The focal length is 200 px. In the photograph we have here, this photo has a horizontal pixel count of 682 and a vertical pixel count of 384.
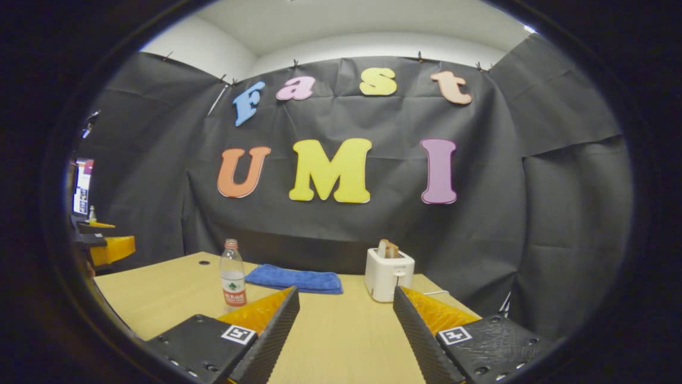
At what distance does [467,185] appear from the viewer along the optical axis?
648 mm

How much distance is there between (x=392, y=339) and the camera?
0.291 metres

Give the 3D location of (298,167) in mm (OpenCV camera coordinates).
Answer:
(-193, -128, 851)

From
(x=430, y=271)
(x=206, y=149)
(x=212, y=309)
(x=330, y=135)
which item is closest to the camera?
(x=212, y=309)

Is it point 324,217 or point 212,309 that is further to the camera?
point 324,217

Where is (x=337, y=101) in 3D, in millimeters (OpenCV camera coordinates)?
(-22, -541, 914)

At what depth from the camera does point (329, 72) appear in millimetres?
988

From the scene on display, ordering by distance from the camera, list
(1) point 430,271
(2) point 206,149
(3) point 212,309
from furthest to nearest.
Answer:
(2) point 206,149
(1) point 430,271
(3) point 212,309

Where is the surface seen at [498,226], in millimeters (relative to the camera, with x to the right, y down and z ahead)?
(623, 141, 559)

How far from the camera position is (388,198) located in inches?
29.47

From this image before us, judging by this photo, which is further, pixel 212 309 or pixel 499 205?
pixel 499 205

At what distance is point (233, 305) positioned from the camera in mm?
328

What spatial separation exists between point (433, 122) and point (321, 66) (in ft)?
2.801

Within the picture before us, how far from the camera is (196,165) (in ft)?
3.061

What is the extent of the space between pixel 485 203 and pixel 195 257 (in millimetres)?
1352

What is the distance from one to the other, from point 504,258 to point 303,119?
1.181m

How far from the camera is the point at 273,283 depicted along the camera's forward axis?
57.2 cm

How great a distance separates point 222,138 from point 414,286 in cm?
134.3

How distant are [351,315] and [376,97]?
1.047 m

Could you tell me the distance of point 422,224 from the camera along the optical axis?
706 millimetres

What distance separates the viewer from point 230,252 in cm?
36.3

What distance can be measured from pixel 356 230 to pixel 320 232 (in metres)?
0.148

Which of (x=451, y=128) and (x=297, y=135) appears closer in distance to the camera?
(x=451, y=128)
